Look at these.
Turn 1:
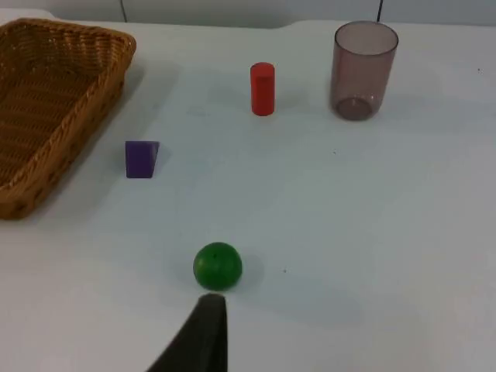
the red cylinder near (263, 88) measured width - 29 millimeters.
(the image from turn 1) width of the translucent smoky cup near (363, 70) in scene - 64 millimeters.
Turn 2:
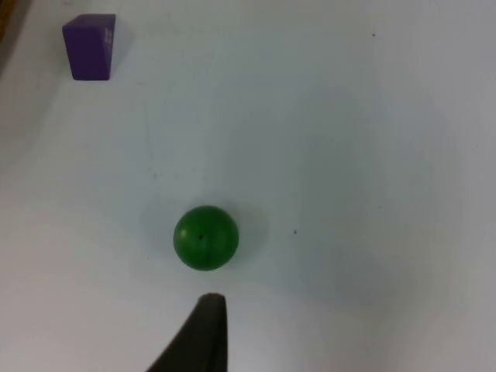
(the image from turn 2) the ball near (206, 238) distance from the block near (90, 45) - 177 millimeters.
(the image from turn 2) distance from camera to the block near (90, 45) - 361 millimeters.
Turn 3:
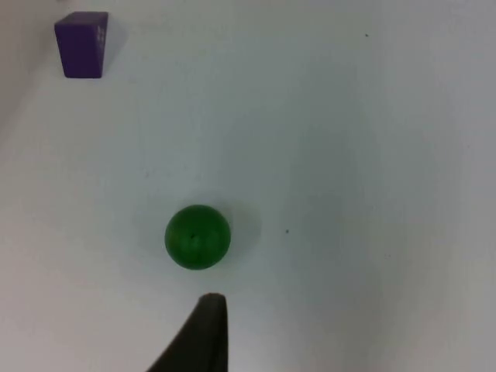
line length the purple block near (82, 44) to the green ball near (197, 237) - 176 millimeters.
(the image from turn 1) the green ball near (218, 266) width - 44 millimeters.
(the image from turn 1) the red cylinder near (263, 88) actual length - 64 millimeters.
